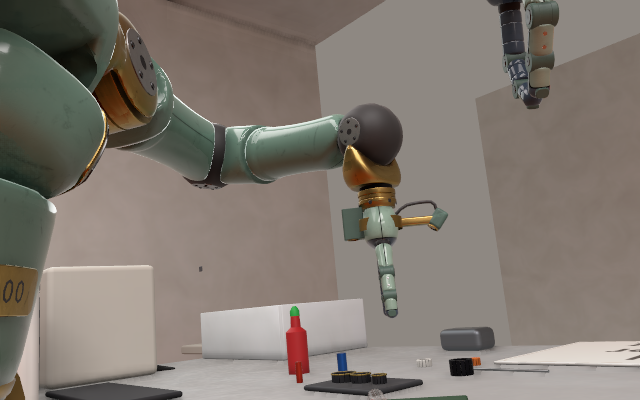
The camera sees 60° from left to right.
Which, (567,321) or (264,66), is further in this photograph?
(567,321)

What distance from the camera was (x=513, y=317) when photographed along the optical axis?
651.0 cm

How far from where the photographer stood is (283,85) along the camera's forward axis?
492.2cm

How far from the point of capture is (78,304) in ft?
5.91

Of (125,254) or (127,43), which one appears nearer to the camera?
(127,43)

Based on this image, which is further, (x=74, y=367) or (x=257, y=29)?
(x=257, y=29)

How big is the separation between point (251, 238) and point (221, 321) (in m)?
2.03

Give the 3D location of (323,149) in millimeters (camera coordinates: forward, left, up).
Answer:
(576, -4, 52)

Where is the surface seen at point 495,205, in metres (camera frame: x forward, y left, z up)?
(6.778, -2.142, -0.067)

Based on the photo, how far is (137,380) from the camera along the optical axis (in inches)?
69.80

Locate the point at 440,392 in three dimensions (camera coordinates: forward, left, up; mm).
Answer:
(1047, -227, -363)

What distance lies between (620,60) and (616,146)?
89.5 centimetres

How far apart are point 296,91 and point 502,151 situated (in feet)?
9.88

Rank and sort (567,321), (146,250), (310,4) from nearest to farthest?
(146,250), (310,4), (567,321)

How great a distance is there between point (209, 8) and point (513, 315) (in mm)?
4745

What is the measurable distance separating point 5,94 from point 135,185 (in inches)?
147.86

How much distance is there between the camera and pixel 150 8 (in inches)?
165.83

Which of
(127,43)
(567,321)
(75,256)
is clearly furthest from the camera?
(567,321)

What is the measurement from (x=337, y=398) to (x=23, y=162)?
0.92m

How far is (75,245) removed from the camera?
351.5 cm

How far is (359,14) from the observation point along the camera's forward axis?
4784 millimetres

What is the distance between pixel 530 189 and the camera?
21.127ft

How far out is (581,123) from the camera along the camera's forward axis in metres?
6.03
